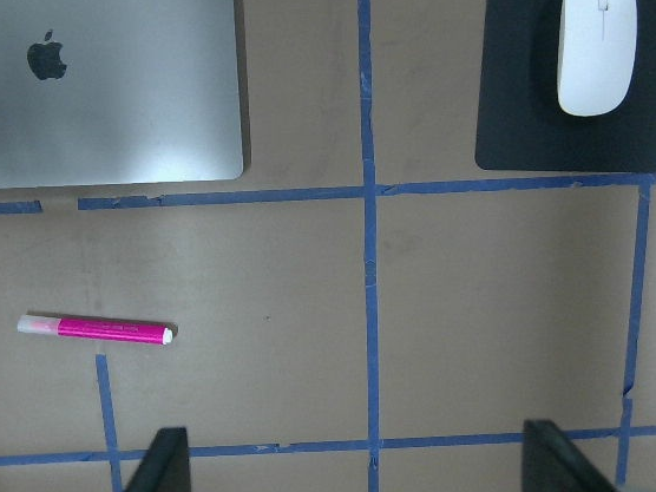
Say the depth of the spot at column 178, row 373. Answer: 50.2 centimetres
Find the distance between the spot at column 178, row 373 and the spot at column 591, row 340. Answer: 38.0 centimetres
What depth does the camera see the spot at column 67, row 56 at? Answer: 43.0 centimetres
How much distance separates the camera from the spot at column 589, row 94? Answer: 44.3 centimetres
